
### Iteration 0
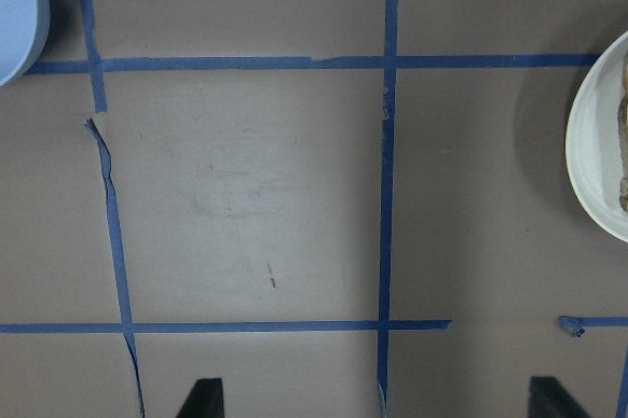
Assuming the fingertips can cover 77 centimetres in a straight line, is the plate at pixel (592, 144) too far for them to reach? no

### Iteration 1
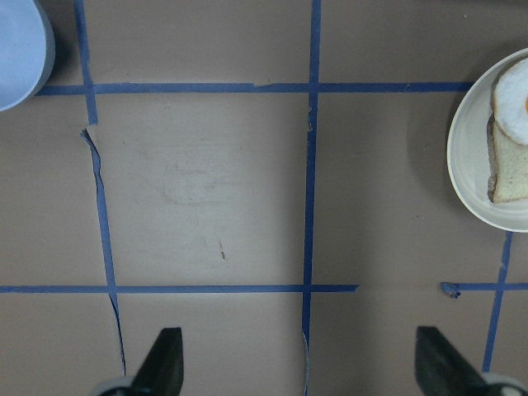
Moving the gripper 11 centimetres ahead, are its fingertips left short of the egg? yes
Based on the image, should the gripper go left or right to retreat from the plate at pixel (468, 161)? left
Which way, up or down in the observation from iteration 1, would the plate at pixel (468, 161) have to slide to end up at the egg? up
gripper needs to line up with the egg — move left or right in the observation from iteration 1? right
